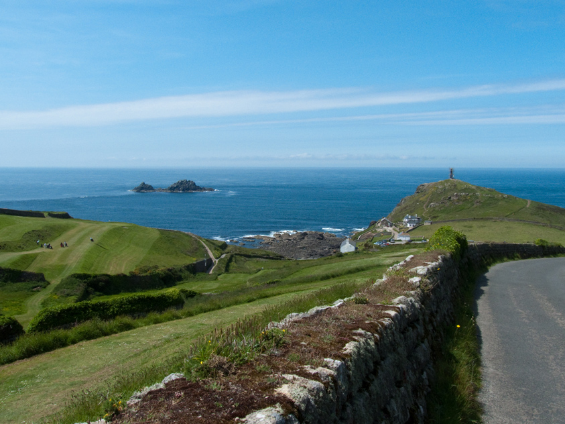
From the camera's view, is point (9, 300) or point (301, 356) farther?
point (9, 300)

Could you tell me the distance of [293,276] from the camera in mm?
35341

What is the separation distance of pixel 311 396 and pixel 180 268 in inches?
1771

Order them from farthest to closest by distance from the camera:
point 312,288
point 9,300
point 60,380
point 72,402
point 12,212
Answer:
point 12,212 > point 9,300 > point 312,288 > point 60,380 > point 72,402

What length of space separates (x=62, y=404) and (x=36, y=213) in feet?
226

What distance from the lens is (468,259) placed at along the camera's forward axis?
981 inches

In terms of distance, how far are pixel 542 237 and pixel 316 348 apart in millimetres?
86297

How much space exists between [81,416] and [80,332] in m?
10.7

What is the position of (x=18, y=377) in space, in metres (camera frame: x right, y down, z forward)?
(-6.52, 4.10, 10.49)

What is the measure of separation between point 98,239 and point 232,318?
133 feet

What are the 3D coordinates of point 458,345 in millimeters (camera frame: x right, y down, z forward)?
(4644, 3541, 10618)

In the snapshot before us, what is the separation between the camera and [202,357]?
5207 millimetres

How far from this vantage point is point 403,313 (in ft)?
26.2

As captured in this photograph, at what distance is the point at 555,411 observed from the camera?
24.7 ft

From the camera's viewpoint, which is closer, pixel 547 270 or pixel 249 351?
pixel 249 351

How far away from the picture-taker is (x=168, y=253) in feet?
176

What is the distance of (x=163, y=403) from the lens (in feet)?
13.4

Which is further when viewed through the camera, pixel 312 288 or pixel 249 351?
pixel 312 288

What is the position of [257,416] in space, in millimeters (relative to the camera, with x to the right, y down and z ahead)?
(-227, 1854, 3732)

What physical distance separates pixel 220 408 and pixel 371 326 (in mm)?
3313

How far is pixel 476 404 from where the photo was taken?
795 centimetres

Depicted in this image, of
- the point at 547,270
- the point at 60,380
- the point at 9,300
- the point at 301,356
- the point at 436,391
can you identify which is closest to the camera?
the point at 301,356

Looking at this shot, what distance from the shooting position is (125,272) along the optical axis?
41.8 metres
